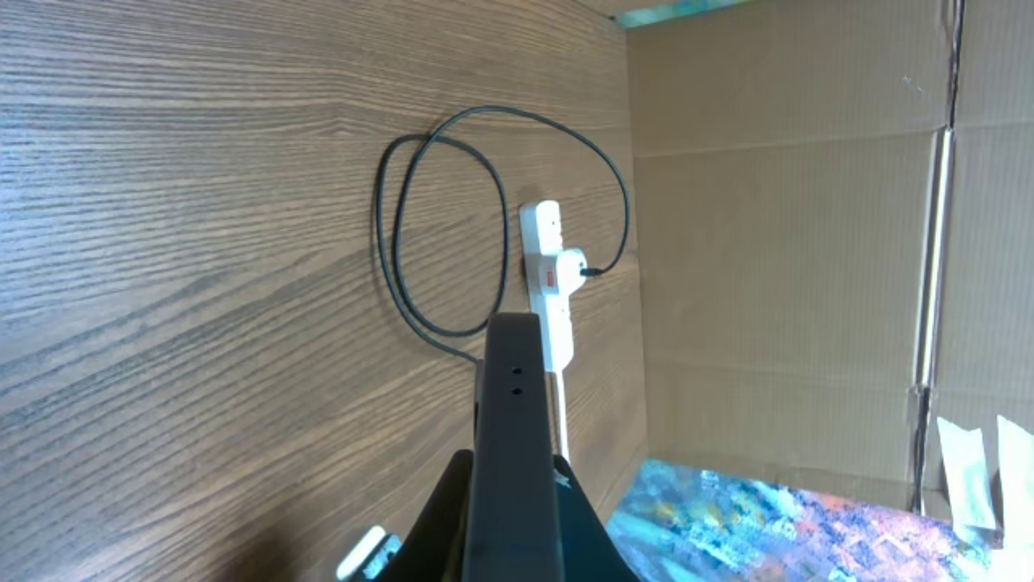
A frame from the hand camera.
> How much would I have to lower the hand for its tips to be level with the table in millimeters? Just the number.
266
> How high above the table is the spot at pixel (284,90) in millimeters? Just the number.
0
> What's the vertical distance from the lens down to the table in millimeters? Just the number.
315
